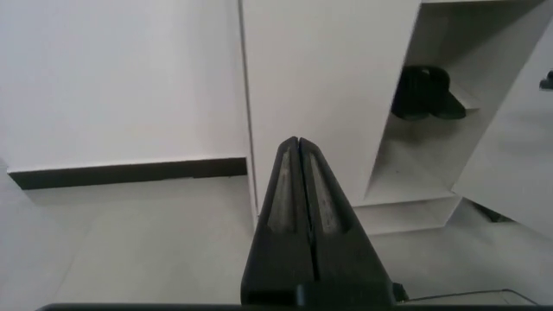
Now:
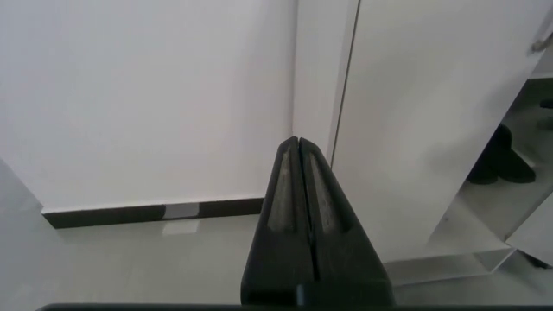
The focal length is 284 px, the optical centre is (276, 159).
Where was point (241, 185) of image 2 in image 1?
[201, 145]
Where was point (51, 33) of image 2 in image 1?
out of view
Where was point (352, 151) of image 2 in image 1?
[267, 78]
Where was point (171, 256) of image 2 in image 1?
[132, 211]
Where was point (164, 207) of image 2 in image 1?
[128, 168]
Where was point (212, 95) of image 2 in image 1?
[161, 50]
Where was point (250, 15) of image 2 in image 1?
out of view
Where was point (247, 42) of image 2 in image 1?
out of view
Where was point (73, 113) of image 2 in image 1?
[29, 69]
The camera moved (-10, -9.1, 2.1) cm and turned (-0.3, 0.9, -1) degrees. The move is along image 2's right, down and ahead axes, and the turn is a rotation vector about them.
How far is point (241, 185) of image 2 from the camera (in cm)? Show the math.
Same point in image 1: (201, 145)
Lens distortion: small
Corrected for the turn = (201, 145) rotated by (0.3, -0.9, 1) degrees = (196, 142)
Shift in x = 196 - 241 = -45 px
Pixels from centre = 196 - 276 = -80 px
Depth = (focal length × move right - pixels from centre × move ahead) / shift = (284 × (-10) - (-80) × 2.1) / (-45) = (-2840 - (-168)) / (-45) = -2672 / (-45) = 59.4 cm
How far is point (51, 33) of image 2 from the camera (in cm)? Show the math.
Same point in image 1: out of view, so can't triangulate
Depth by eye ≈ 37.9 cm
